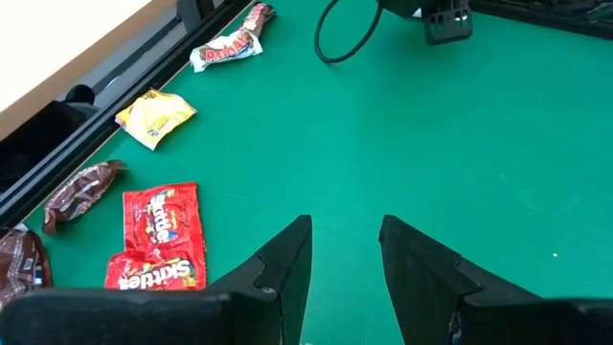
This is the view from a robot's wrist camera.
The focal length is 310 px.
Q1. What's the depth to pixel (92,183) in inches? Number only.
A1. 12.0

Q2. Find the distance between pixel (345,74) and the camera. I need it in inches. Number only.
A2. 16.4

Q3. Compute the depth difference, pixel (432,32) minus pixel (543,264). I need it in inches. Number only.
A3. 4.7

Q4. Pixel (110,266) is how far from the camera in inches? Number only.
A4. 10.6

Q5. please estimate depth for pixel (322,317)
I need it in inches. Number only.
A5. 10.0

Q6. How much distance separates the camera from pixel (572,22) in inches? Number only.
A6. 17.8

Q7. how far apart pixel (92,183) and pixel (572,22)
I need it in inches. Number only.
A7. 26.1

